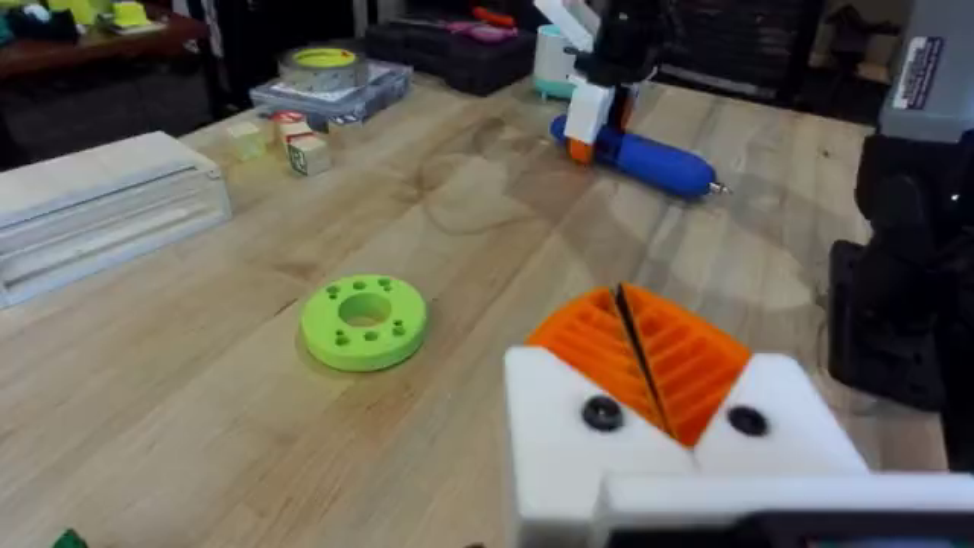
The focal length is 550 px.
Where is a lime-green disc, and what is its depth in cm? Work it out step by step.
Position in the image: (362, 317)
Endpoints: (302, 323), (425, 323)
Size in the image = 425 - 302 = 123 px
Actual size ≈ 8.5 cm
Distance from the camera = focal length * actual size / size in the image = 550 * 8.5 / 123 = 38.0 cm
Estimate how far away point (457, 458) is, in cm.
32.7
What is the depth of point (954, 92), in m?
0.33
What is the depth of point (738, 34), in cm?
158.1
